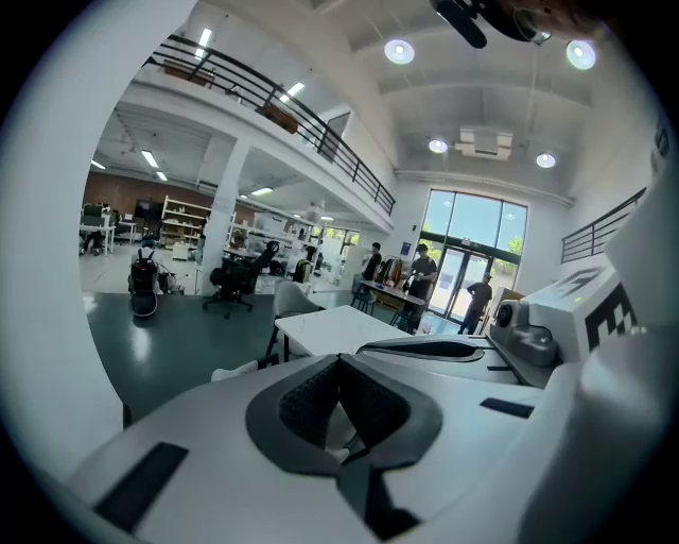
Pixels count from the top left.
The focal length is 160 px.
How far from the camera would you say the surface at (392,335) is?
[A] 0.6 m
[B] 2.2 m
[C] 0.9 m
[D] 1.4 m
[C]
Is the surface at (215,355) nearer to the point the photo was taken from than the surface at (279,221)?
[A] No
[B] Yes
[B]
Out of the surface at (275,224) and the surface at (206,319), which one is the farther away?
[A] the surface at (206,319)
[B] the surface at (275,224)
[B]
Report the depth value at the surface at (274,245).
[A] 2.1 m
[B] 15.7 m
[C] 8.0 m
[D] 4.1 m
[A]
I want to know how far the surface at (277,224) is from the camera.
[A] 1.2 m
[B] 2.6 m
[C] 5.8 m
[D] 0.6 m
[B]
